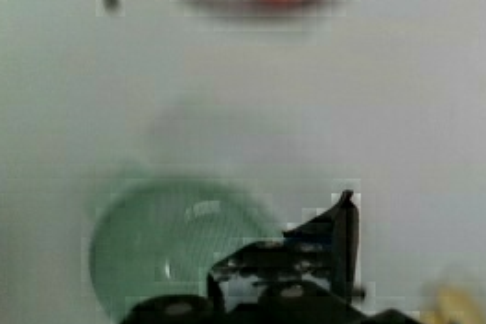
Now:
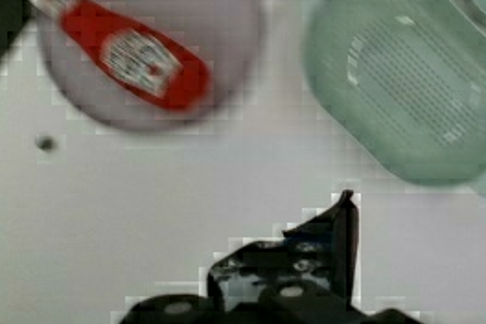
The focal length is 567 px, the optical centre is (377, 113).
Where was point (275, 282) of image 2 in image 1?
on the gripper
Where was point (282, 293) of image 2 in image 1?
on the gripper
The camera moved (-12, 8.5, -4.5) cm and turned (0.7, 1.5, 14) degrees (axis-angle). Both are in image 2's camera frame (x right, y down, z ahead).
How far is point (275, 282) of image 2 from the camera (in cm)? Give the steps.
In image 1: it moves with the camera, so can't triangulate
Depth ~ 11.2 cm
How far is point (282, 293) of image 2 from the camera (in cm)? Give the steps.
In image 1: it moves with the camera, so can't triangulate
Depth ~ 10.6 cm
